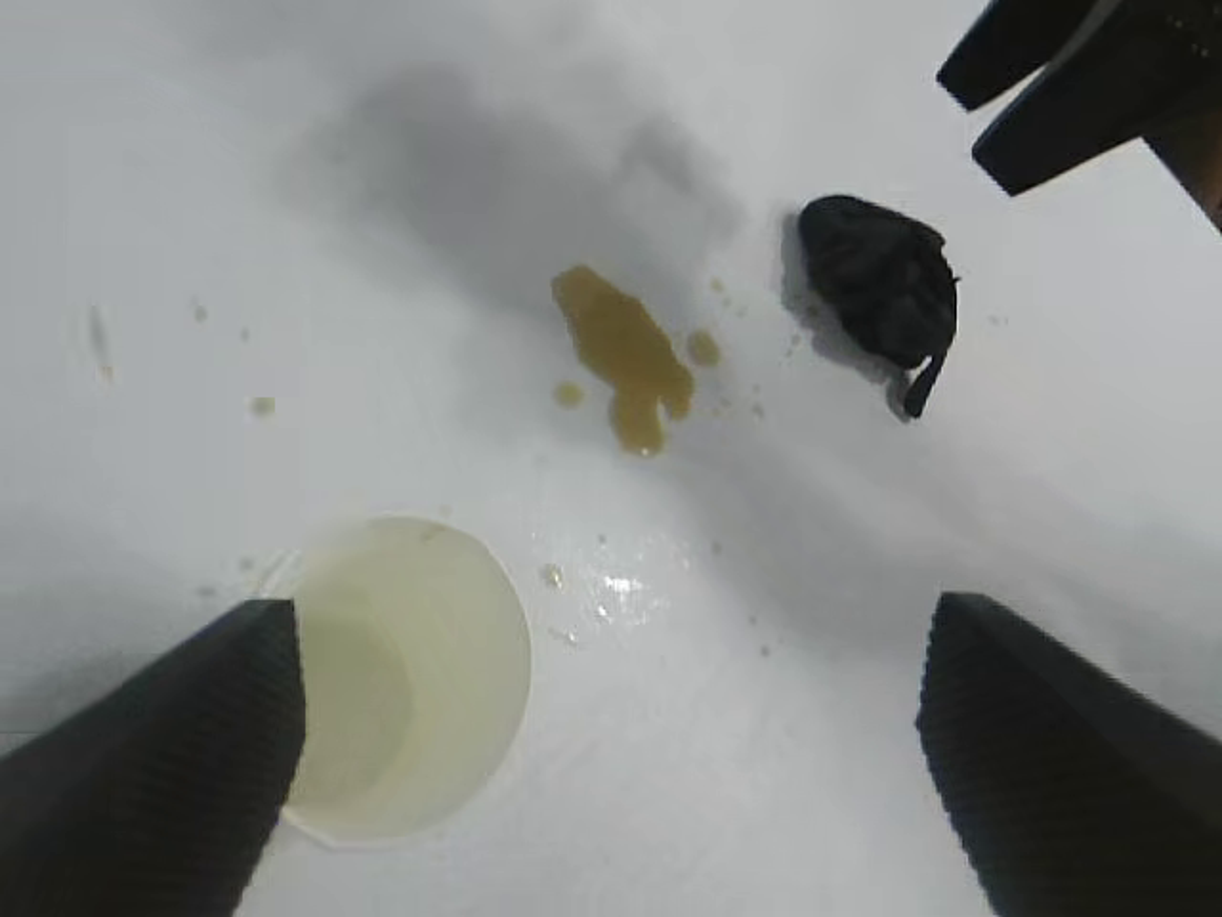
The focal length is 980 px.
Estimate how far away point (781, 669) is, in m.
0.376
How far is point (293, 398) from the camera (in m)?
0.324
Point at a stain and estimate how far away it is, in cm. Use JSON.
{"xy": [621, 344], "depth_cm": 39.9}
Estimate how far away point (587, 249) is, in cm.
40.9
